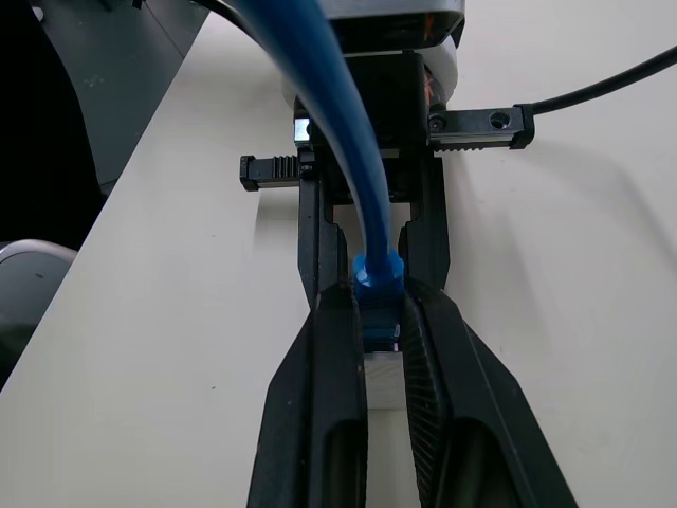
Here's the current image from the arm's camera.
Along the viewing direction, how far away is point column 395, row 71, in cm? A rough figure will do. 12 centimeters
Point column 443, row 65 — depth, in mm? 139 millimeters
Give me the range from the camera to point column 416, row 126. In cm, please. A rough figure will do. 13 centimeters
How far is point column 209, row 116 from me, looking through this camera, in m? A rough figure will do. 0.24 meters
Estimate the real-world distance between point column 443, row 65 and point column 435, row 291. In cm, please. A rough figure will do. 9 centimeters
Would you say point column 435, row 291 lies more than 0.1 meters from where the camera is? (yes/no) no
